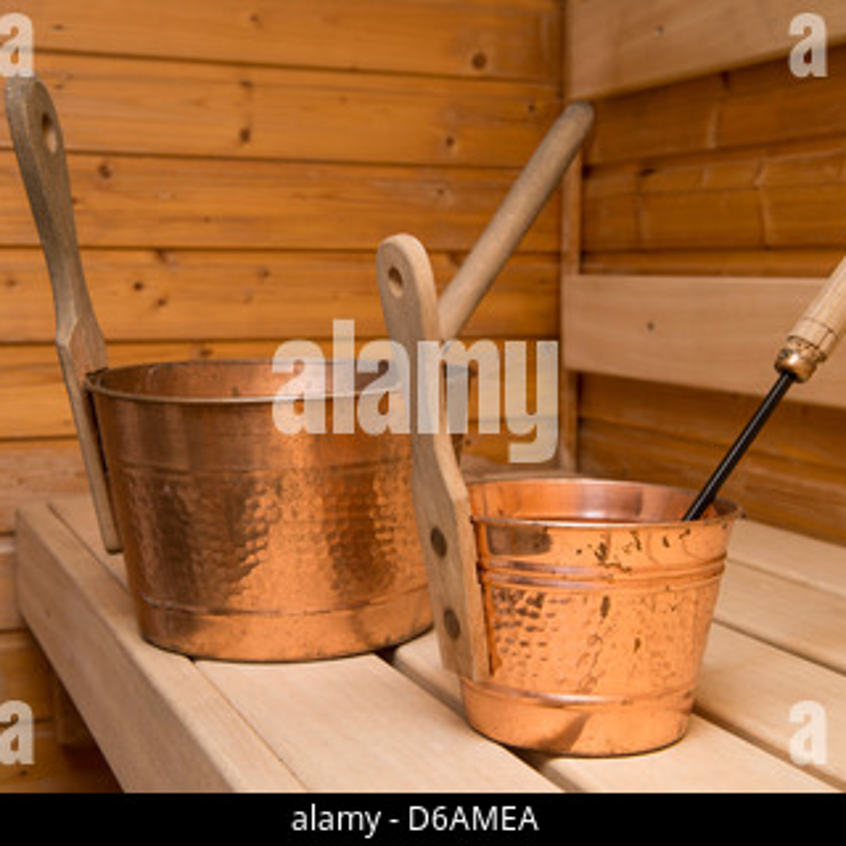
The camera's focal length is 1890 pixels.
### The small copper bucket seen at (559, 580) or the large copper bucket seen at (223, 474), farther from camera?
The large copper bucket.

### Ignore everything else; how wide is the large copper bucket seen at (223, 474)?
0.216 m.

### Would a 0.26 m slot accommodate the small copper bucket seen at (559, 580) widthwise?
Yes.

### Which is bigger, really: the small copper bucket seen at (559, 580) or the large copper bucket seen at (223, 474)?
The large copper bucket.

